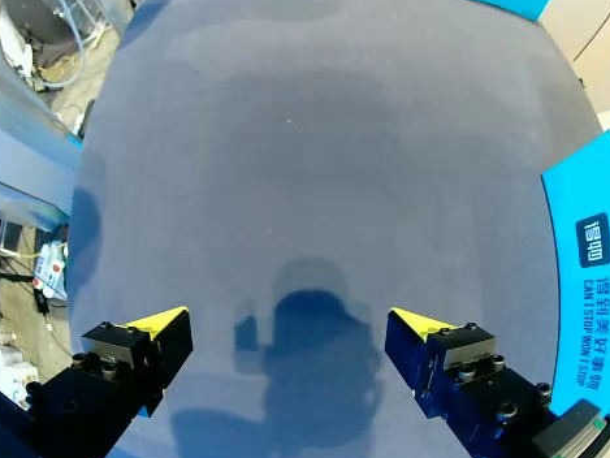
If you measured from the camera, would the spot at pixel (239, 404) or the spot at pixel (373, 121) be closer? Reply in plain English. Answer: Closer: the spot at pixel (239, 404)
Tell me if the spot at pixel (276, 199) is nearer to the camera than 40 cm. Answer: Yes
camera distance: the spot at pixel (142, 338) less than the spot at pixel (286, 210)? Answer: Yes
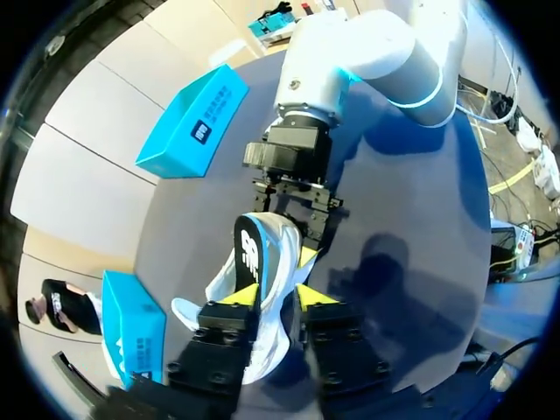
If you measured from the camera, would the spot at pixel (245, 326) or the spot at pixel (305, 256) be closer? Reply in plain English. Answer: Closer: the spot at pixel (245, 326)
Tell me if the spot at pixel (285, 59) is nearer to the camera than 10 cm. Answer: No
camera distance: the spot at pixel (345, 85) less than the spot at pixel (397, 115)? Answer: Yes
